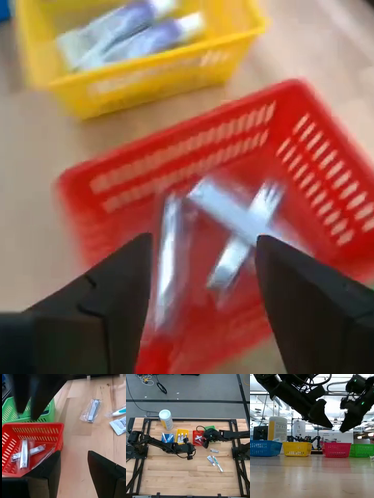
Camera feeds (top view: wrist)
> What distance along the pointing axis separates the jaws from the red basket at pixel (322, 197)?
The red basket at pixel (322, 197) lies ahead of the gripper tips, along the gripper axis, by 98 mm.
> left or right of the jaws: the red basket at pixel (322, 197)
With the gripper as reference, the red basket at pixel (322, 197) sits to the right.
